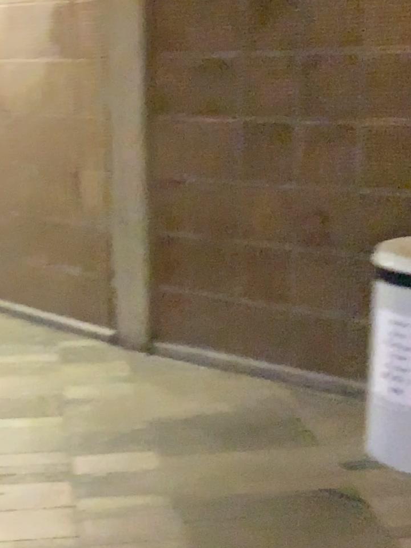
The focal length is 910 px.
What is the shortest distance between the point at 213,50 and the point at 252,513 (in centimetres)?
187

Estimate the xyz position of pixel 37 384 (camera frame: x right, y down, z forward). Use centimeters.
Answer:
(-72, 48, 389)

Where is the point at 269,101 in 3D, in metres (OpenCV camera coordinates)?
(0.25, -0.67, 3.64)

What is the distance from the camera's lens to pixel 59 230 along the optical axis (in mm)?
4359

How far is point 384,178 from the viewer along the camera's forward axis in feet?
11.3

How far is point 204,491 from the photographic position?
2981 millimetres

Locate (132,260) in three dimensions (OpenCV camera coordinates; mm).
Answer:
(-331, -62, 4110)

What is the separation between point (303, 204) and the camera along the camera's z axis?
365 centimetres

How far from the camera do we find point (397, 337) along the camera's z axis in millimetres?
2983

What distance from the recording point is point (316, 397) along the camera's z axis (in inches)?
148

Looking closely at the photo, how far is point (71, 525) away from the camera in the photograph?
8.97ft

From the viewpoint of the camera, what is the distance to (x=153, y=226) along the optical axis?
4028 millimetres

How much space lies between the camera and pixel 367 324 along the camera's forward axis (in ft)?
11.4
